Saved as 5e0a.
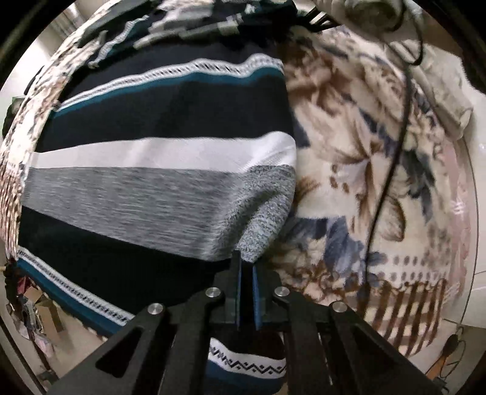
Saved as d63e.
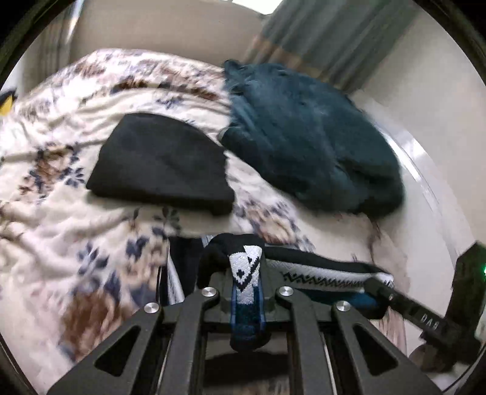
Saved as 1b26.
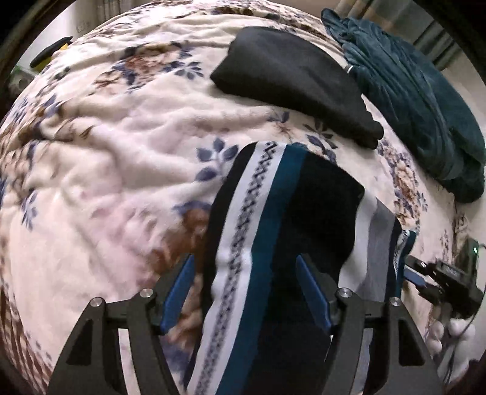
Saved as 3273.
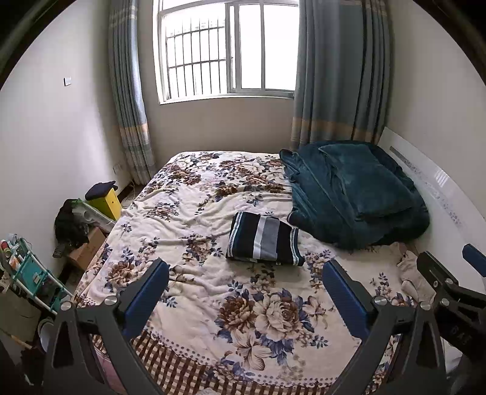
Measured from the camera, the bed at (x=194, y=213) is 1119 millimetres away.
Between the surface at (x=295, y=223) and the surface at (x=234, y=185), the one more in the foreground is the surface at (x=295, y=223).
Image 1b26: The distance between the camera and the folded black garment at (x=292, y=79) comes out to 218 millimetres.
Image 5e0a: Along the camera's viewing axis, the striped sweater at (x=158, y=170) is 140 millimetres out.
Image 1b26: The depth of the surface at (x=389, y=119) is 312 millimetres.
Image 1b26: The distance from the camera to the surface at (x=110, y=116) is 159 millimetres.
